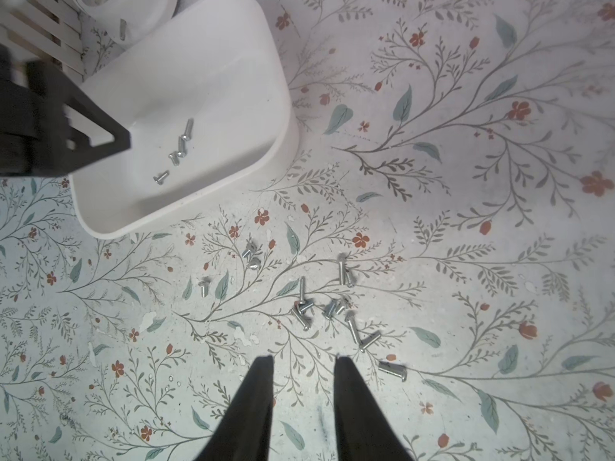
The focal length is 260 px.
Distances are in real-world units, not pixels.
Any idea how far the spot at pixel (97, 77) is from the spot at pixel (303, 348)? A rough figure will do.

Around 0.34 meters.

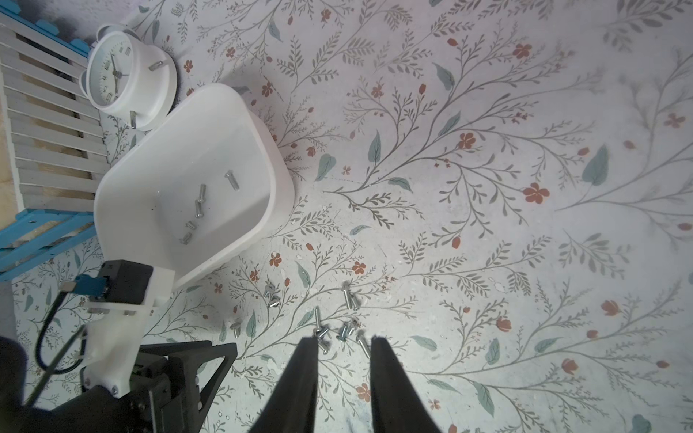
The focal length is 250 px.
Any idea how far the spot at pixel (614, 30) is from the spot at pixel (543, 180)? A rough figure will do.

Around 0.13 meters.

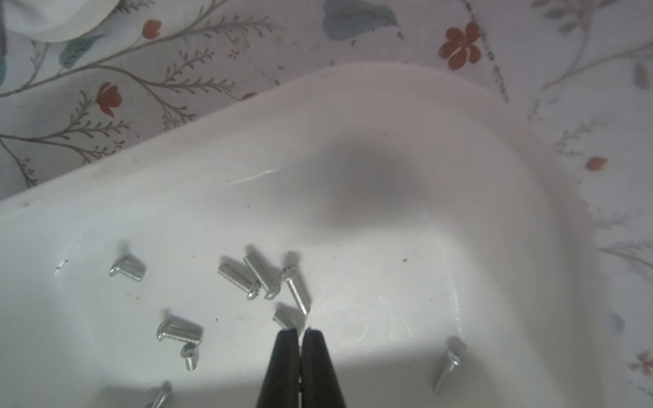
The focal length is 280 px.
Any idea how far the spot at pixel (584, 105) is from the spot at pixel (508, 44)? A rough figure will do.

Around 0.04 meters.

